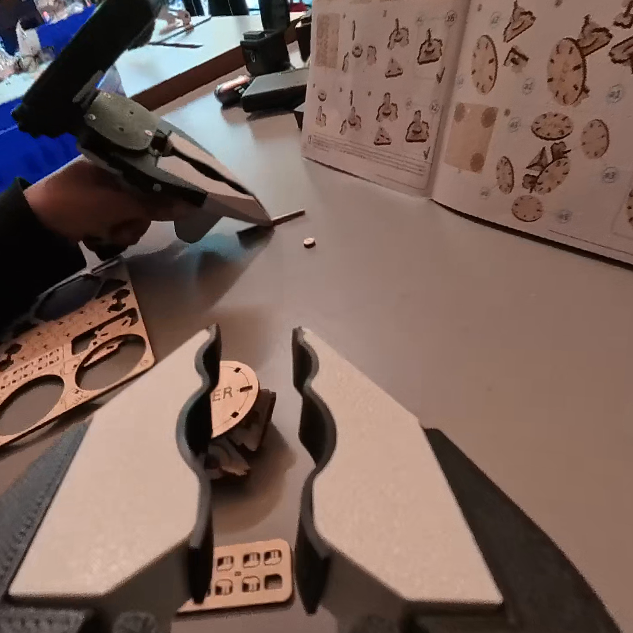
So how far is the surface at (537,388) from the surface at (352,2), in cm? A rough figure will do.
I get 33 centimetres.

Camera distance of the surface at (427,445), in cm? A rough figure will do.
Estimated at 9 centimetres.

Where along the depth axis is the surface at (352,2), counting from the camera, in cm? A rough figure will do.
Looks like 40 centimetres.

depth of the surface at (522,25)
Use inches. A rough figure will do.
Around 12 inches.

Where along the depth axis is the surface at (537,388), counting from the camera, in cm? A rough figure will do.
I'd say 22 centimetres.

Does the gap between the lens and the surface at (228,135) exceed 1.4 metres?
No.

